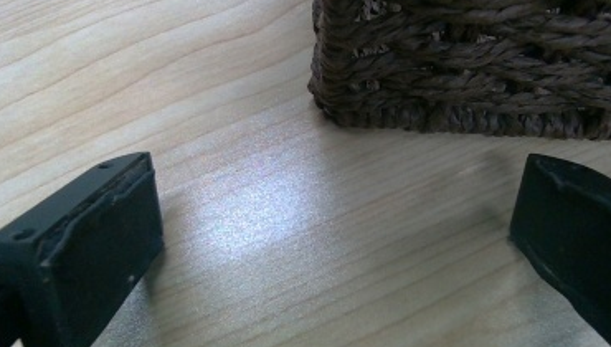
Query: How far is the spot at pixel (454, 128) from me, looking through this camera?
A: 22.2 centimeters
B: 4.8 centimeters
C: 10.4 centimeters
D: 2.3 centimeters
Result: C
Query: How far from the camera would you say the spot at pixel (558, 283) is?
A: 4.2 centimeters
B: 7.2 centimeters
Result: B
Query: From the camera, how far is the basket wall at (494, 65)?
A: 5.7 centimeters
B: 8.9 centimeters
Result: B
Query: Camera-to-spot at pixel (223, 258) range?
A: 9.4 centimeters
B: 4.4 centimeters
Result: A
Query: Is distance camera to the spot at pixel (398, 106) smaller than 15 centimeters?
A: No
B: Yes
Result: B
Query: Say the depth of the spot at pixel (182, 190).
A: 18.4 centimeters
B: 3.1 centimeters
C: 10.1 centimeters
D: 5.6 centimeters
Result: C
